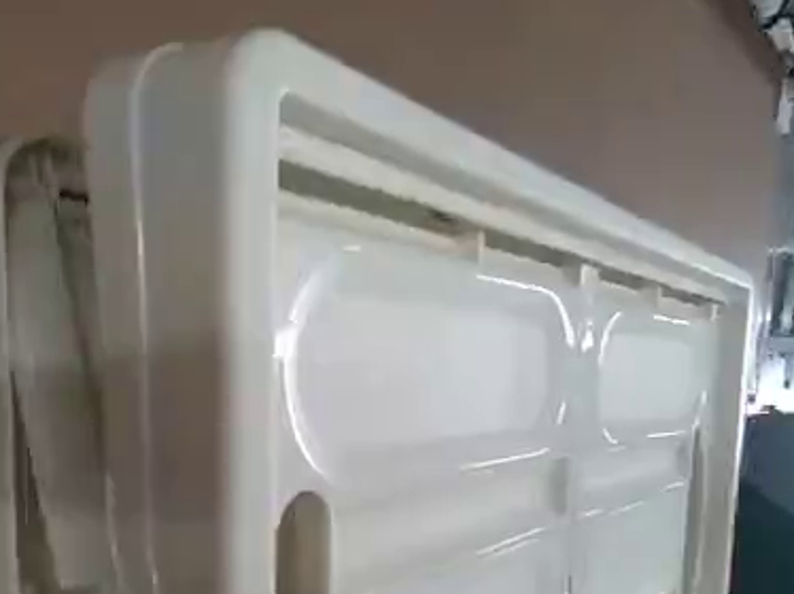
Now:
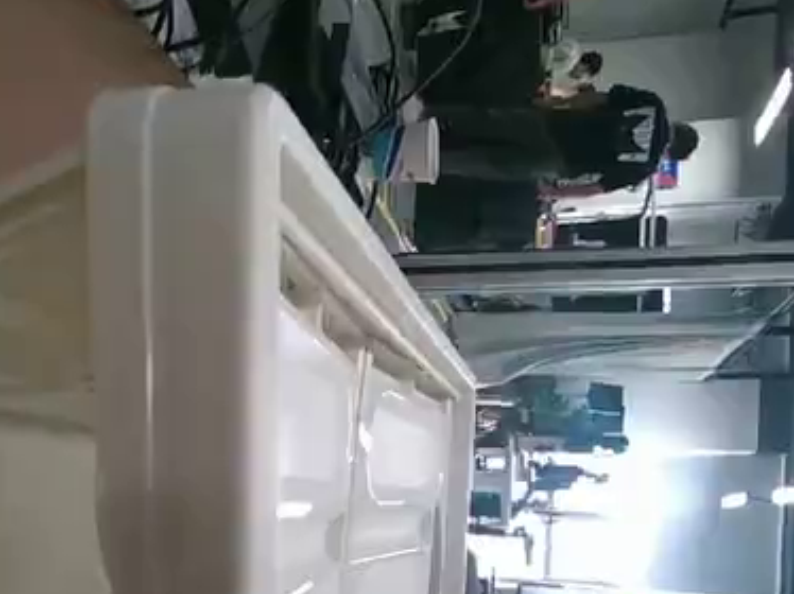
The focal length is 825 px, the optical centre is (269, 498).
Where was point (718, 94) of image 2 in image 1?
out of view
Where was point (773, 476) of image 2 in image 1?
out of view
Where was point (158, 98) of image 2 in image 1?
moved
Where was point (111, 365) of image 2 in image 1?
moved
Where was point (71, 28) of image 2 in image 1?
out of view
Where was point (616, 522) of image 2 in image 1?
out of view
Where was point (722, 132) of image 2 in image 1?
out of view
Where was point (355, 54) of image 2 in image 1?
out of view
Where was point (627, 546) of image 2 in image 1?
out of view
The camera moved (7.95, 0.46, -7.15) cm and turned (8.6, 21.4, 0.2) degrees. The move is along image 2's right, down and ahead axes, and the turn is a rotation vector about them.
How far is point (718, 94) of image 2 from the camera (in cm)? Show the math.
Same point in image 1: out of view, so can't triangulate
Depth by eye: about 623.4 cm
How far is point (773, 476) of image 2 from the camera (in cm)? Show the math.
Same point in image 1: out of view, so can't triangulate
Depth by eye: about 648.7 cm
